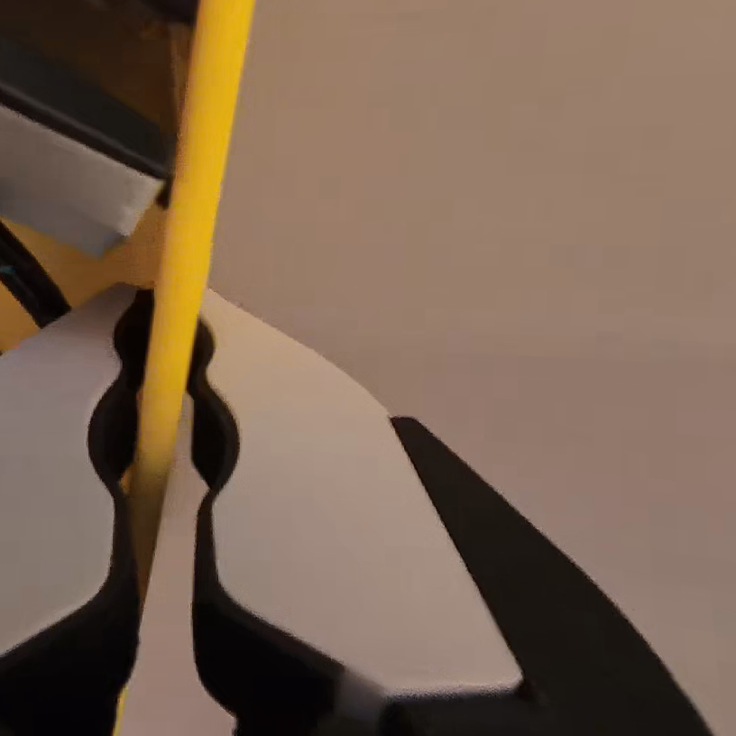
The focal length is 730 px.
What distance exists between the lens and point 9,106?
0.063 meters

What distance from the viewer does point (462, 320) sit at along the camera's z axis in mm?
200

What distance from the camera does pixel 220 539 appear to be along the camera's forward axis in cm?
7.7

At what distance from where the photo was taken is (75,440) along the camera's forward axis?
3.37 inches

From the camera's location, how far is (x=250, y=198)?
180 millimetres

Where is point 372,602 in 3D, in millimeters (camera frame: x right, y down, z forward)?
(-1, 23, 75)

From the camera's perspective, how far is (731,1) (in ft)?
0.554

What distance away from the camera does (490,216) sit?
18.7 cm

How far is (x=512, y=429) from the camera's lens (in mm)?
217

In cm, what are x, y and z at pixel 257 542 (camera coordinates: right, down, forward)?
(-1.2, 1.9, 7.8)

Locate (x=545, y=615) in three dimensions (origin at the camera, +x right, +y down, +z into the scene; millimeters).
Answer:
(15, 24, 78)

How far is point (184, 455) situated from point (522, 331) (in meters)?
0.101

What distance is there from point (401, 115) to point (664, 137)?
0.184ft

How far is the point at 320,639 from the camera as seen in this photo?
0.070 meters
